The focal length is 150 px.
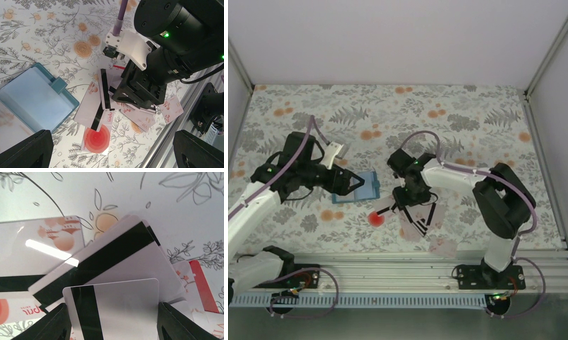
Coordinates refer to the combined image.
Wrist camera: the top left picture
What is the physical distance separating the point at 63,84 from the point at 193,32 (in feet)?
0.68

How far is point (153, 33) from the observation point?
0.447 ft

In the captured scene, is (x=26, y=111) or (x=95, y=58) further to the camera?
(x=95, y=58)

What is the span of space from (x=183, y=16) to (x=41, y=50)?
9.45 inches

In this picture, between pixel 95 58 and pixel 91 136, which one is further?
pixel 95 58

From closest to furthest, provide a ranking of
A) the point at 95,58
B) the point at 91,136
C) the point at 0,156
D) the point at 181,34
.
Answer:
the point at 0,156
the point at 181,34
the point at 91,136
the point at 95,58

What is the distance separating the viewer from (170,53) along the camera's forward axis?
0.20 meters

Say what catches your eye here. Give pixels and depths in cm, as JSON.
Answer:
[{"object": "blue card holder", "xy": [21, 105], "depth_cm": 22.4}]

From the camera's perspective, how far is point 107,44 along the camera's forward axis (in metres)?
0.22

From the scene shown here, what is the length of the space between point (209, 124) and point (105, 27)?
1.384 ft

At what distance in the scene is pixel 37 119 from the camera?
229mm

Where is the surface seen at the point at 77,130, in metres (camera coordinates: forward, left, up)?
(0.268, 0.062, -0.083)

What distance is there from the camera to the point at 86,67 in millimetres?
313

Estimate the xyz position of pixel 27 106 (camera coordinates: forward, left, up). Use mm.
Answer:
(227, 127, -34)

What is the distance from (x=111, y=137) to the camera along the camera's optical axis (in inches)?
11.70

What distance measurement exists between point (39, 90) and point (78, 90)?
7.3 centimetres

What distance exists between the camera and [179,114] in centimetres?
42.1

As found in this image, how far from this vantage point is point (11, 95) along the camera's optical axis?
221 millimetres
